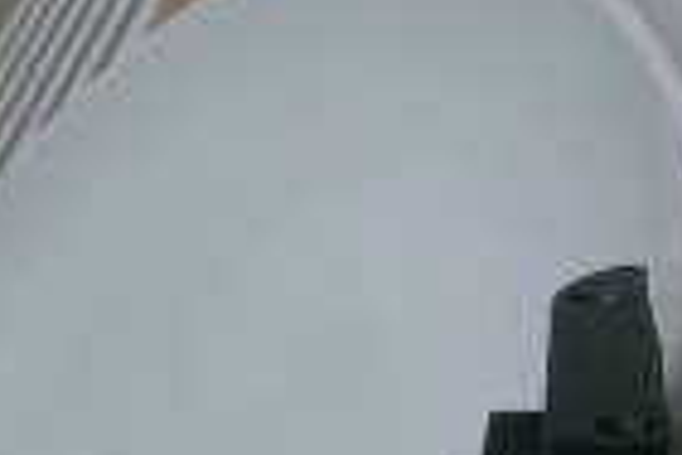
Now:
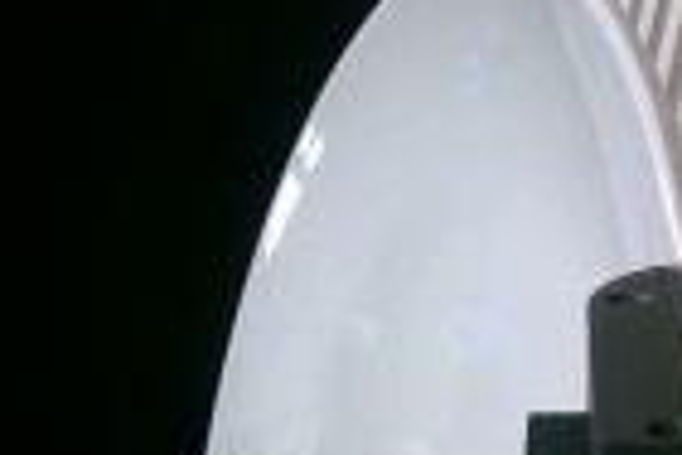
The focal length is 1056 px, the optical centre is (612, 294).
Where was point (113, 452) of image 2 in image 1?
out of view
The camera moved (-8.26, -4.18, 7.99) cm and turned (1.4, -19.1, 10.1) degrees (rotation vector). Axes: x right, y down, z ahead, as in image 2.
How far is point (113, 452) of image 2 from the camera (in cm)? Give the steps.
In image 1: out of view, so can't triangulate
Depth: about 109.4 cm
